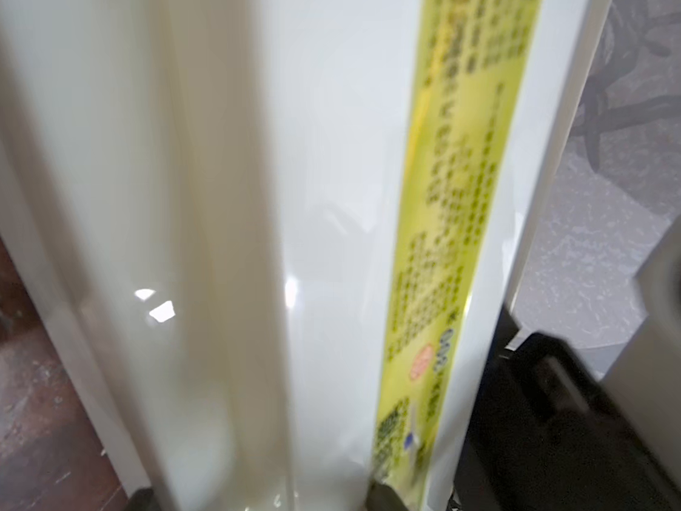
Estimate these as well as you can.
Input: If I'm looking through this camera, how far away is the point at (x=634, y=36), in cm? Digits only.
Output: 60.2
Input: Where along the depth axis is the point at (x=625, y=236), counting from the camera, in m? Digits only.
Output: 0.672
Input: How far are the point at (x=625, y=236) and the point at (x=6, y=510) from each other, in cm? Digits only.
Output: 75.9
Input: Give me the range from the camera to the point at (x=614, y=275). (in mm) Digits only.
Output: 694
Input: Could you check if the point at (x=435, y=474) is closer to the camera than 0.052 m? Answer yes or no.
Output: No
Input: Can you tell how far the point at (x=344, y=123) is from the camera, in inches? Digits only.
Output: 1.9
